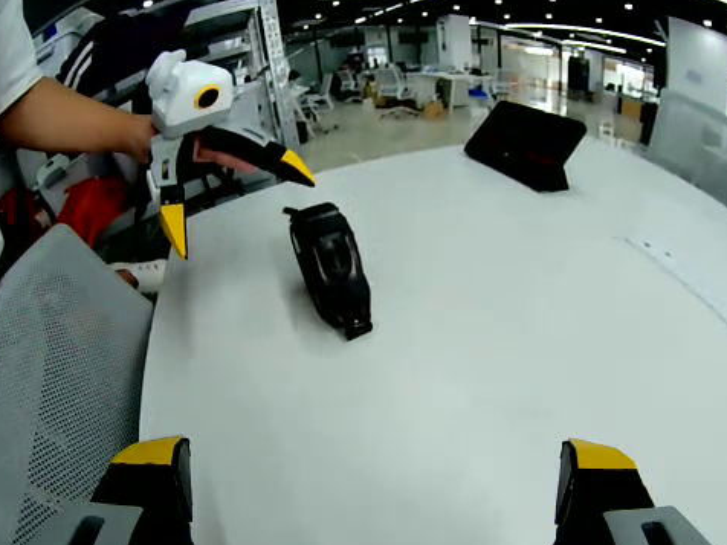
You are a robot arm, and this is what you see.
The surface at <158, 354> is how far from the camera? I'd estimate 26.2cm.
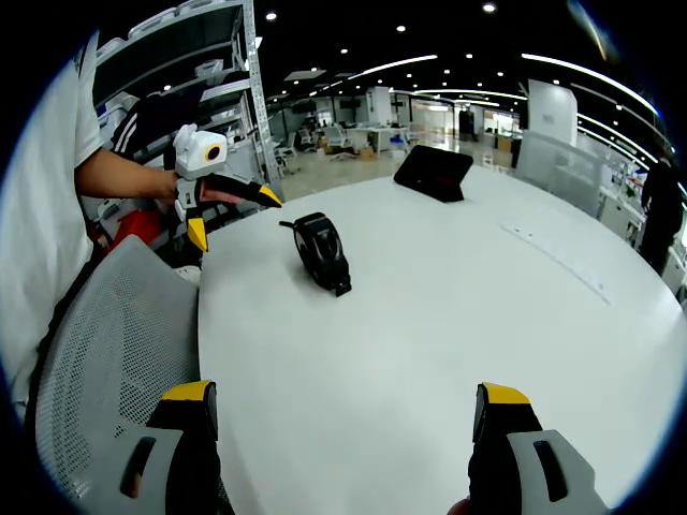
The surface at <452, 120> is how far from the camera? I'd estimate 431.6cm.
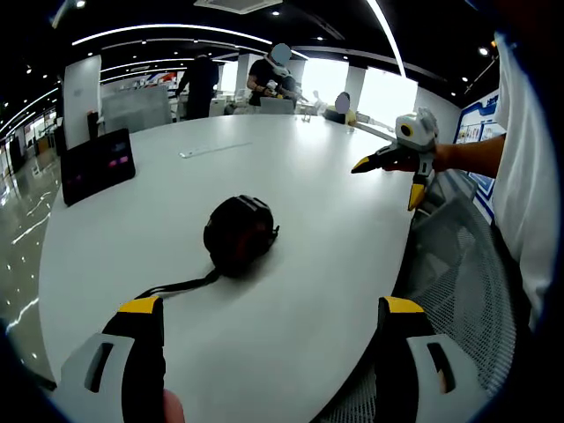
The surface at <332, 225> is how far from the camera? I'd estimate 33.6cm.
